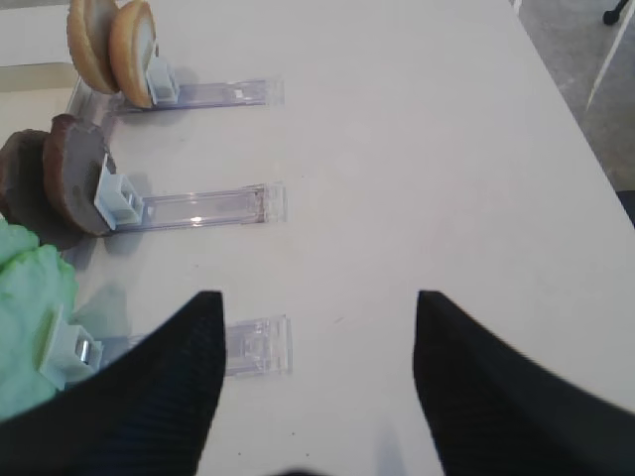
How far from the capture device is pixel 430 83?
1.626 ft

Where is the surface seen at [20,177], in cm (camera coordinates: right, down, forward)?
(-20.2, -3.1, 33.0)

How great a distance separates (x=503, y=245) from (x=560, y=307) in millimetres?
60

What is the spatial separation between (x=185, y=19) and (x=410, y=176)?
0.359 meters

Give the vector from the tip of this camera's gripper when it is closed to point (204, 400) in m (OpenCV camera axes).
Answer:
(-0.024, 0.013, -0.018)

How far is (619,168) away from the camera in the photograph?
156.3cm

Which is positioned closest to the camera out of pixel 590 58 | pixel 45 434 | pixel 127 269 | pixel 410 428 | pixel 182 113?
pixel 45 434

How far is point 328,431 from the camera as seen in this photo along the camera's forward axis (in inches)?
11.75

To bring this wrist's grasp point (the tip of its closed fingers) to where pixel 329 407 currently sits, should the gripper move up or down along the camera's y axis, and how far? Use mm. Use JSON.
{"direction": "down", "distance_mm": 91}

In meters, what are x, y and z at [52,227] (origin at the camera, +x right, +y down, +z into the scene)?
(-0.194, 0.003, 0.354)

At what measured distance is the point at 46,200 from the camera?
13.72 inches

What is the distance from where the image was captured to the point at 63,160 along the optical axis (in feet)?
1.070

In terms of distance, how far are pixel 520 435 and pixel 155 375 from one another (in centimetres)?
5.6

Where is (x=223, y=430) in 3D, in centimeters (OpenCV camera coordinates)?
(-6.0, 12.9, 30.2)

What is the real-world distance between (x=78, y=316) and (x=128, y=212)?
86 millimetres

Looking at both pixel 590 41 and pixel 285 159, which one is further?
pixel 590 41

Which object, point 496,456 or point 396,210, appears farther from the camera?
point 396,210

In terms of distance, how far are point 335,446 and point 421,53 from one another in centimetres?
40.9

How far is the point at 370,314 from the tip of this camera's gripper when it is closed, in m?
0.228

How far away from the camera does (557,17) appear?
2087 millimetres

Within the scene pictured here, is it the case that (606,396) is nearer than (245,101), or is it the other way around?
(606,396)

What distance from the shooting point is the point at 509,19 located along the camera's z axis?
562mm

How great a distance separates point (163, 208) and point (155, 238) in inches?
1.19

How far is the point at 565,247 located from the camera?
1.216ft

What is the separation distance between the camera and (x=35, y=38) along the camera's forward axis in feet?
1.757

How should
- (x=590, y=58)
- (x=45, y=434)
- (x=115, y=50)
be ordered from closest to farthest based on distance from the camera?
(x=45, y=434) → (x=115, y=50) → (x=590, y=58)

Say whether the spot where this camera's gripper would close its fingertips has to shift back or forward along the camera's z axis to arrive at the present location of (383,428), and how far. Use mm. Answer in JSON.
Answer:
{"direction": "forward", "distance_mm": 176}
